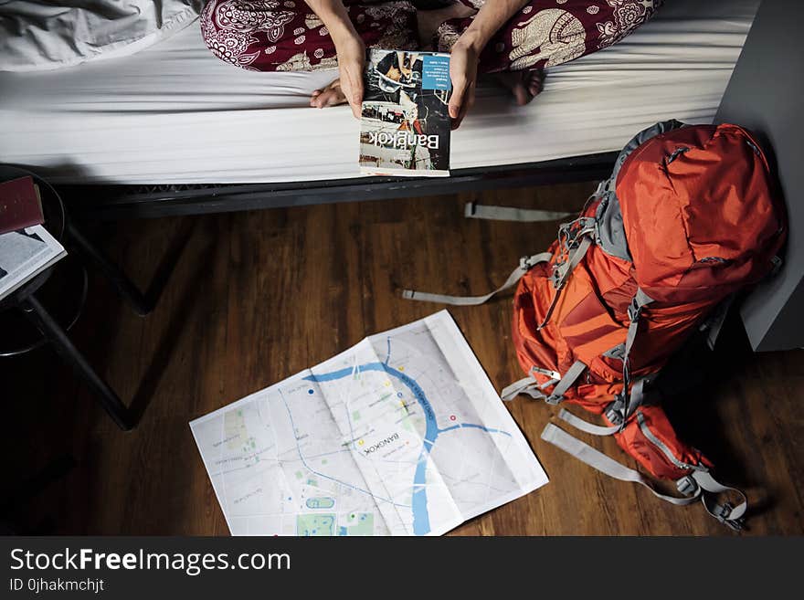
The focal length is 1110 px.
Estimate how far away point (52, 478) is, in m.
1.930
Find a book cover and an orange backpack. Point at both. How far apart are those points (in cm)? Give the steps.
Book cover: pixel (406, 114), depth ≈ 176.2 cm
Orange backpack: pixel (641, 293), depth ≈ 171.0 cm
Gap across the image ≈ 46.2 cm
Depth gap = 176.2 - 171.0 = 5.2 cm
Distance = sqrt(gap across the image^2 + depth gap^2) = sqrt(46.2^2 + 5.2^2) = 46.5 cm
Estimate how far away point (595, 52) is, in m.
1.884
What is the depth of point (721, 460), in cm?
193.2
